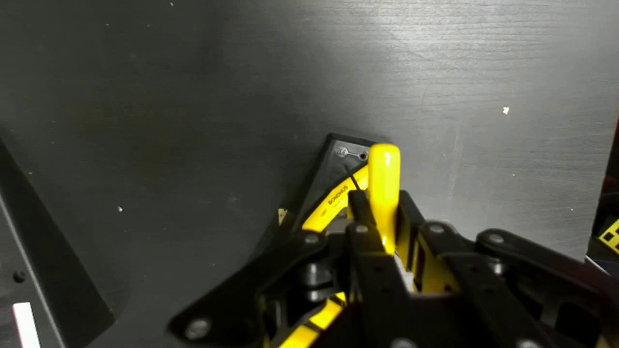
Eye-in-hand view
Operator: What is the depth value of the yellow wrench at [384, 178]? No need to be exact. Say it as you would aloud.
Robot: fifteen centimetres
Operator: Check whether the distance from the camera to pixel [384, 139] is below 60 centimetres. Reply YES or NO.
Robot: YES
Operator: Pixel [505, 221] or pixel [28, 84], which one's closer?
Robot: pixel [28, 84]
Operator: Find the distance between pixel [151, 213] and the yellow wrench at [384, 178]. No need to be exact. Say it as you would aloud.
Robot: twenty-three centimetres
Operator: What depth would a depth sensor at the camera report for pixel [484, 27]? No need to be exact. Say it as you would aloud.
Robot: twenty-six centimetres
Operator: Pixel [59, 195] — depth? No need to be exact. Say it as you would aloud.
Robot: thirty centimetres
